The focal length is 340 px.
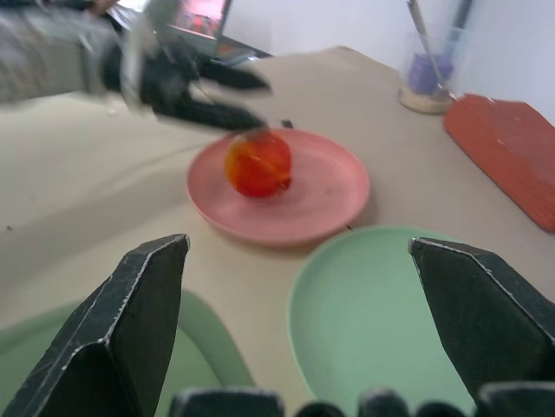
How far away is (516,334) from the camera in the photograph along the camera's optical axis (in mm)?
62

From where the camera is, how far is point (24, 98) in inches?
10.91

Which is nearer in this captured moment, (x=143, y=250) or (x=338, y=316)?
(x=143, y=250)

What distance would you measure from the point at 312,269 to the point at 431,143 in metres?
0.310

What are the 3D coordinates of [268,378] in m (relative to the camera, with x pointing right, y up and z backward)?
(-0.003, -0.111, -0.224)

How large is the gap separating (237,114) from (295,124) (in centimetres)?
22.3

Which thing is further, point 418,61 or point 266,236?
point 418,61

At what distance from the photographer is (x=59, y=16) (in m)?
0.273

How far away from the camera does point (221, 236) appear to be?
1.065 feet

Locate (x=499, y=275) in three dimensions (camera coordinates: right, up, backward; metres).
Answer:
(0.046, -0.014, -0.069)

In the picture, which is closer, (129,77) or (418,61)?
(129,77)

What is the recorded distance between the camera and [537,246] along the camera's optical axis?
336mm

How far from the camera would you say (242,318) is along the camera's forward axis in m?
0.257

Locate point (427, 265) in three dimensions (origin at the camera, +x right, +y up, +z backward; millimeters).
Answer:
(41, -15, -92)

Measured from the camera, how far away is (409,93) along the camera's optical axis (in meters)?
0.556

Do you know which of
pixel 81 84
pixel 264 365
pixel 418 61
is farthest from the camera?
pixel 418 61

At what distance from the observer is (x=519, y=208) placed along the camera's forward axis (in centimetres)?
37.9

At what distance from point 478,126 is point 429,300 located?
0.435 meters

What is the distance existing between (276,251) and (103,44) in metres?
0.224

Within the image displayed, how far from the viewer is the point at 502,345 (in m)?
0.065

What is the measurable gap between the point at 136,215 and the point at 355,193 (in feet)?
0.739

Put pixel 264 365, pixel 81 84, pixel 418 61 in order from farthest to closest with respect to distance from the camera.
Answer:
pixel 418 61 → pixel 81 84 → pixel 264 365

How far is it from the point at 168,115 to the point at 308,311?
190mm
